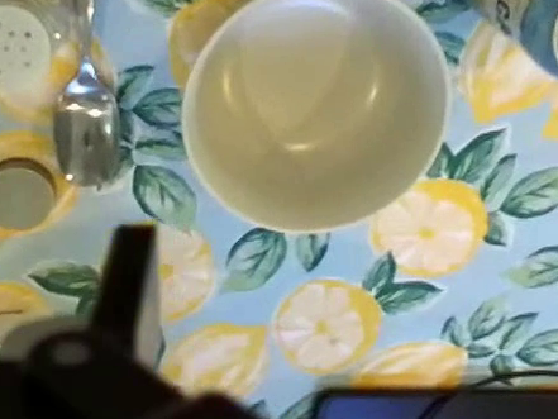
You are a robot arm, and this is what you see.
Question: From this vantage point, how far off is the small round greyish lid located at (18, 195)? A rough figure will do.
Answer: 54 cm

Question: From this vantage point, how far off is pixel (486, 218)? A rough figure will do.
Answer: 62 cm

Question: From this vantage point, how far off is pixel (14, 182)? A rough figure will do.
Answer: 54 cm

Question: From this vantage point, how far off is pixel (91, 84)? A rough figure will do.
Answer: 51 cm

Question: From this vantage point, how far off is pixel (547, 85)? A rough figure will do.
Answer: 58 cm

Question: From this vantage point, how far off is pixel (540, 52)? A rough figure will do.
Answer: 45 cm

